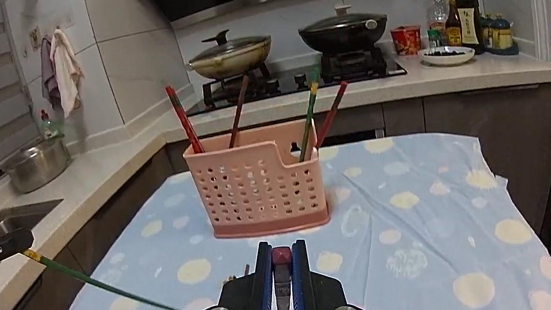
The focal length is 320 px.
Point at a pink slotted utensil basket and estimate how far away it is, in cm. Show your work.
Pixel: (256, 188)
Edge pixels: (199, 192), (320, 171)
Span in the image = √((320 − 199)² + (192 − 171)²) = 123 px
True span ≈ 17.8 cm
Distance = focal length × true span ÷ span in the image = 320 × 17.8 ÷ 123 = 46.3 cm
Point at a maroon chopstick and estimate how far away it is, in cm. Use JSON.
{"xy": [242, 96], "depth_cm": 46.2}
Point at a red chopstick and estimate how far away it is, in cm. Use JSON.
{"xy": [172, 94], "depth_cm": 46.3}
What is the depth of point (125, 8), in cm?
100.4
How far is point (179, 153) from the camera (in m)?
1.005
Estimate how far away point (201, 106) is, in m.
1.121
